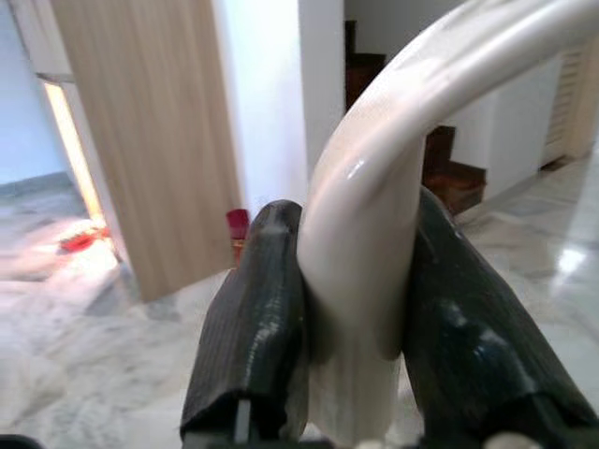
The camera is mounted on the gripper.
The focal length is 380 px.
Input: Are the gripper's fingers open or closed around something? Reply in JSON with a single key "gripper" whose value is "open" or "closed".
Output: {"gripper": "closed"}
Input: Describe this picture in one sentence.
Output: Two black gripper fingers hold a glossy, curved, off-white object inside a home with a pale marble-like floor, a wooden panel and brown stairs in the background.
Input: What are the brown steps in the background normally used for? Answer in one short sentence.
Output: They are used for walking up or down between floors.
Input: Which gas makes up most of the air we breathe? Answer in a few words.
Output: Nitrogen
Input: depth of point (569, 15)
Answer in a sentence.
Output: Along the camera's viewing axis, point (569, 15) is 6 centimetres out.
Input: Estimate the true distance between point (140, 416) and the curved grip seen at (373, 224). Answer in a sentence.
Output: The direct distance between point (140, 416) and the curved grip seen at (373, 224) works out to 109 centimetres.
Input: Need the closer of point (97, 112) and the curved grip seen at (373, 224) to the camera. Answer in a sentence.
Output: In the comparison between point (97, 112) and the curved grip seen at (373, 224), the closer to the camera is the curved grip seen at (373, 224).
